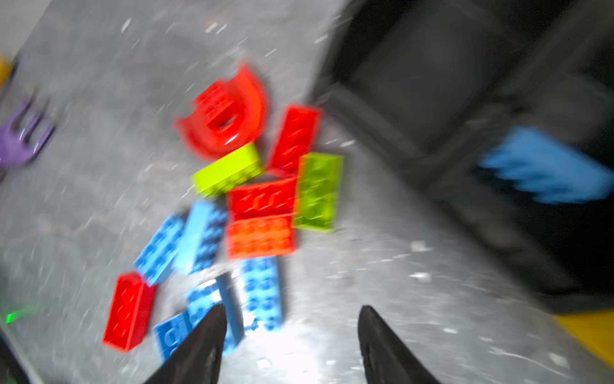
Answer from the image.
- Cropping slivers off the image's upper edge, which object is lost sooner, the green brick at (320, 167) or the blue brick at (154, 260)?
- the green brick
- Suppose a check flags an error unless the blue brick at (154, 260) sits right of the gripper from the camera's view. Would the check pass?
- no
- Would shifting the green brick at (320, 167) to the left, in the camera's view, reduce its clearance from the blue brick at (154, 260)?
- yes
